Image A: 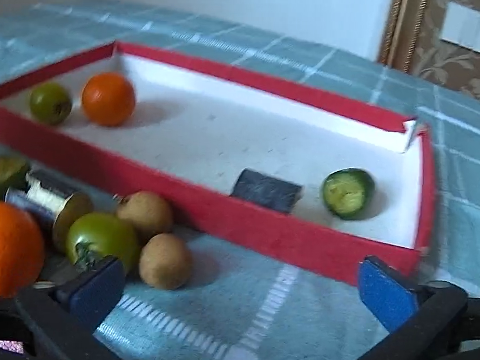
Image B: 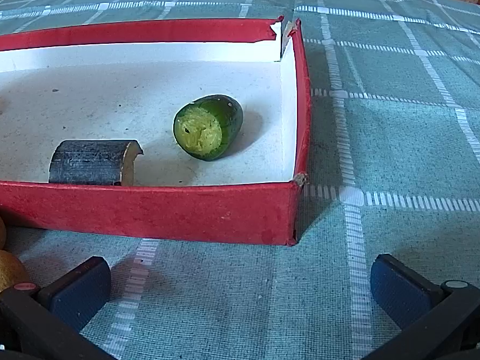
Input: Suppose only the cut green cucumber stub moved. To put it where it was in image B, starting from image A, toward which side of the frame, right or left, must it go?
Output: left
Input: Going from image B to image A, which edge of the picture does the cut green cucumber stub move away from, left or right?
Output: left
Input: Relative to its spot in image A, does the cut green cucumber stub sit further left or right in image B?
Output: left
